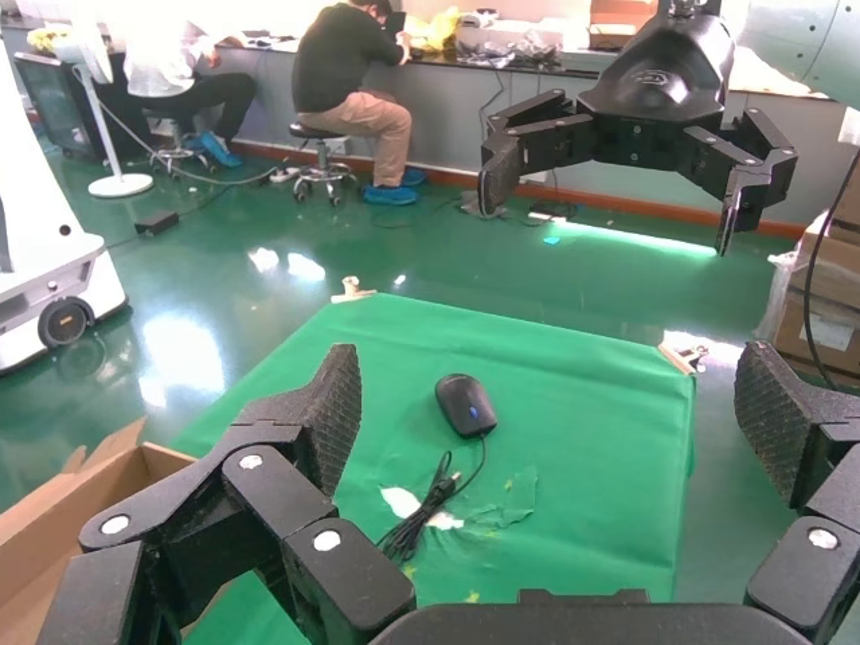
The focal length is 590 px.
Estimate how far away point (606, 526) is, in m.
0.61
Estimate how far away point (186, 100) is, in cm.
361.8
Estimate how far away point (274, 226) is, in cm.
311.9
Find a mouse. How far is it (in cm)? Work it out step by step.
Location: (462, 397)
Endpoints: (447, 414), (486, 395)
Span in pixels = √((486 − 447)² + (414 − 395)²) = 43 px
Actual span ≈ 5.5 cm
Depth = focal length × actual span ÷ span in pixels = 590 × 5.5 ÷ 43 = 75.5 cm
